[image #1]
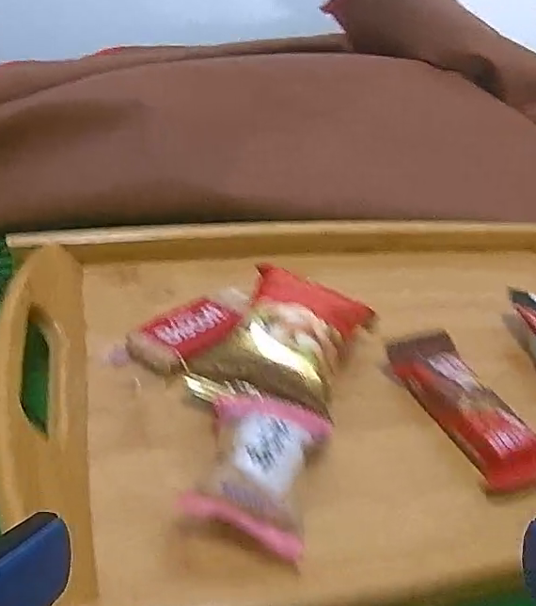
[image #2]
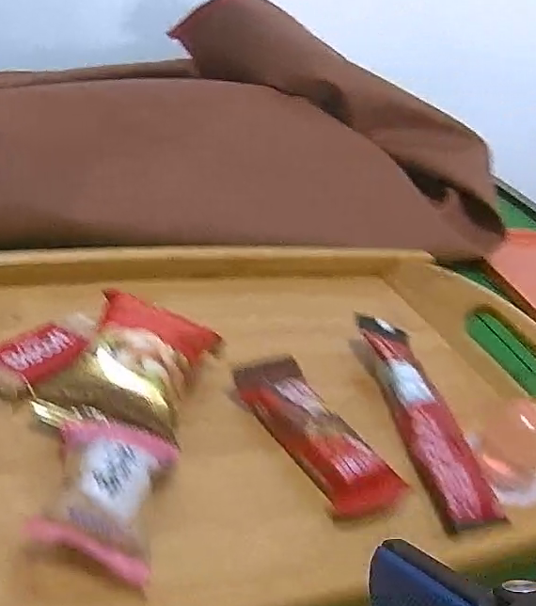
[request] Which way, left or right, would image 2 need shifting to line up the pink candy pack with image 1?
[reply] right
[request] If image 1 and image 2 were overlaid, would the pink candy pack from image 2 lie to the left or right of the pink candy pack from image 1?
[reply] left
